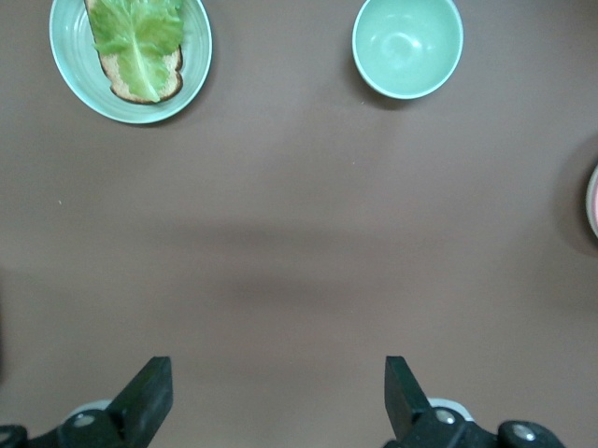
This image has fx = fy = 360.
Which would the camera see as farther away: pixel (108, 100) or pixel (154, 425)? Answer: Pixel (108, 100)
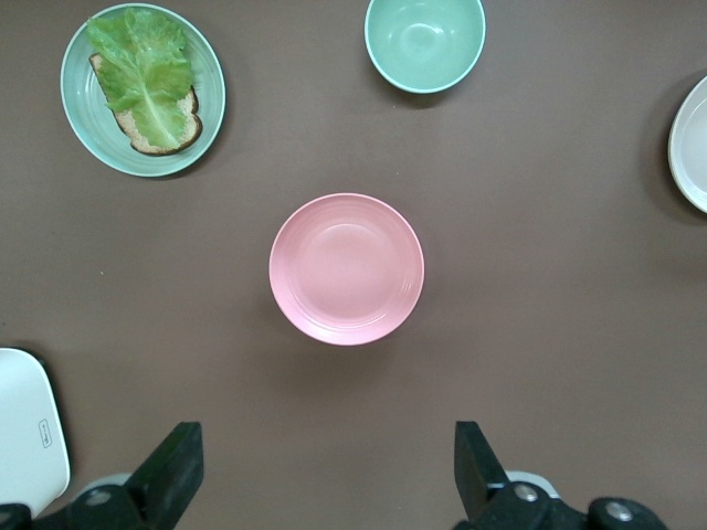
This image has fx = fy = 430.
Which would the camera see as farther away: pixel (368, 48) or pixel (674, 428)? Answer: Pixel (674, 428)
